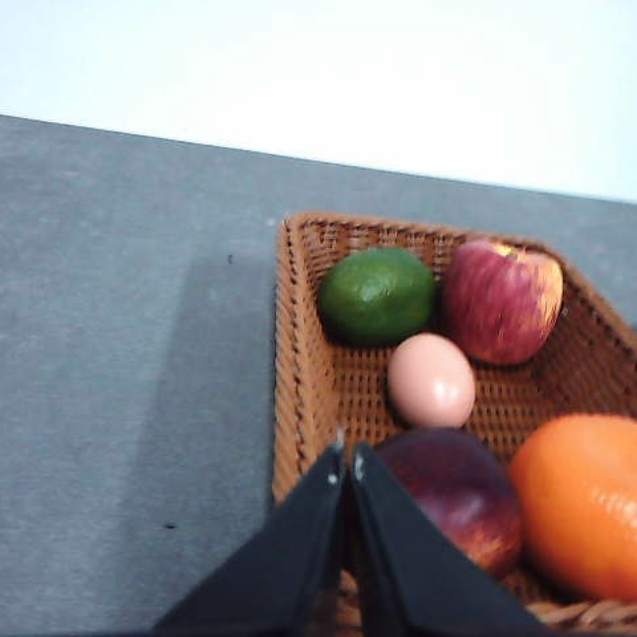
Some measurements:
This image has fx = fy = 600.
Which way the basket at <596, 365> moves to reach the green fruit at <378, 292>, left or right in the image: left.
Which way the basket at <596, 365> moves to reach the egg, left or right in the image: left.
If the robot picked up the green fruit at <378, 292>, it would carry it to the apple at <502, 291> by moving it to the right in the frame.
